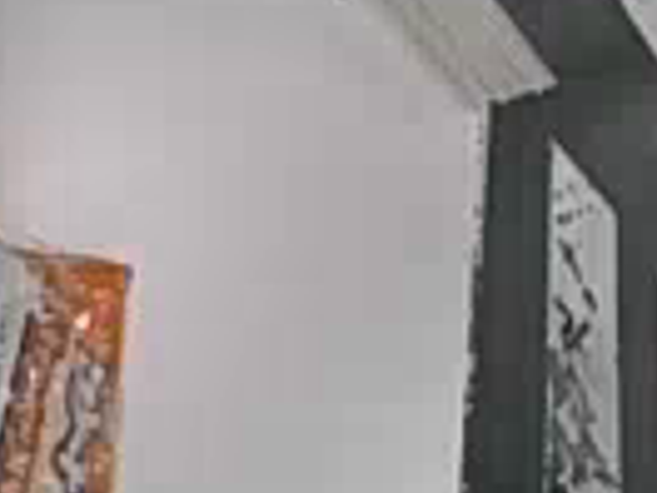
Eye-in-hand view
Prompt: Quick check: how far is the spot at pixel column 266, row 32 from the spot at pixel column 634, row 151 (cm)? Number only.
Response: 305.2

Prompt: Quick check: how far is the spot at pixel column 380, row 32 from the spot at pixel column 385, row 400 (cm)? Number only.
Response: 18.8

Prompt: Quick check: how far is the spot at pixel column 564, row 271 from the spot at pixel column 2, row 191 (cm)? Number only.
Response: 251.7

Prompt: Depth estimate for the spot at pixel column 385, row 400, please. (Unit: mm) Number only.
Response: 500

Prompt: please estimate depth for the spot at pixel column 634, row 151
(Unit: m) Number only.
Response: 3.383

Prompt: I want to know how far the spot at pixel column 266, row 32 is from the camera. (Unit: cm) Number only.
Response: 47.5

